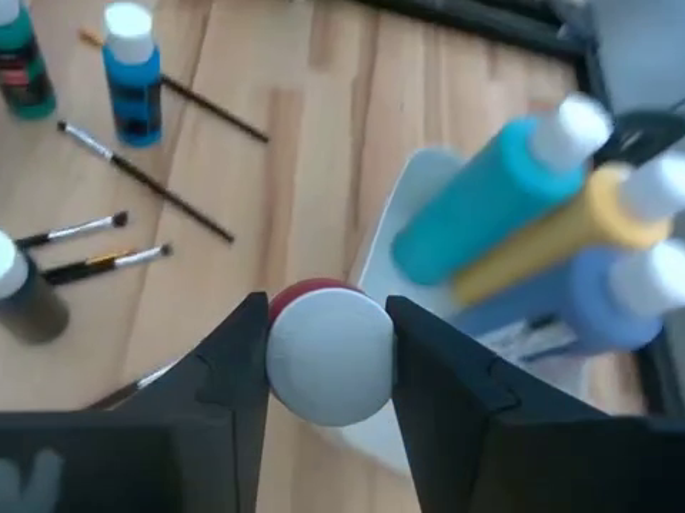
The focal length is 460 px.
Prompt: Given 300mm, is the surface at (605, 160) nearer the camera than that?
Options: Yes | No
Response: No

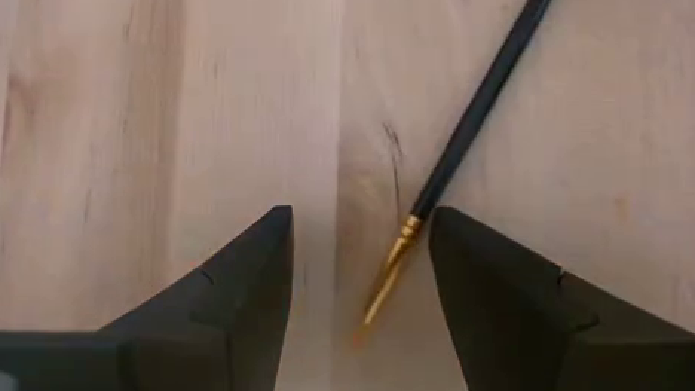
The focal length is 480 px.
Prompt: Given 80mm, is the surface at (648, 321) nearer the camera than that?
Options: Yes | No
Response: Yes

